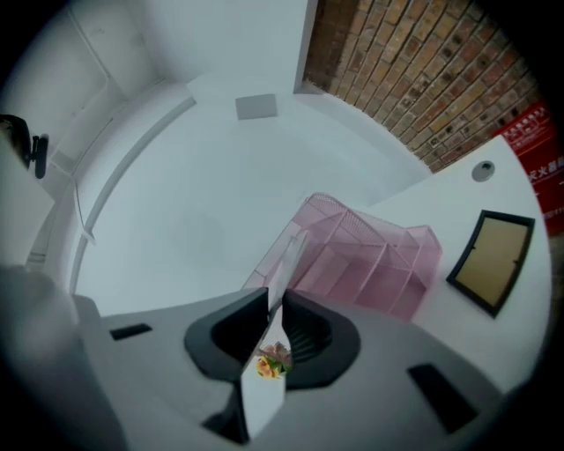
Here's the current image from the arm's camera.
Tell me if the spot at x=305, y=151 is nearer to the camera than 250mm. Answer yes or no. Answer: no
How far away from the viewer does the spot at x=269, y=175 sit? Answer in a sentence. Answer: That's 573mm.
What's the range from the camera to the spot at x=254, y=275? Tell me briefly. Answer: 485mm, roughly.
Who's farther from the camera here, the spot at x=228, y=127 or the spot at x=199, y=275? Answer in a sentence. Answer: The spot at x=228, y=127 is farther.
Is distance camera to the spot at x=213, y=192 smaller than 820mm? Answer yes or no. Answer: yes
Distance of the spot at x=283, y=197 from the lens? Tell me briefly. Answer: Somewhere near 557mm.
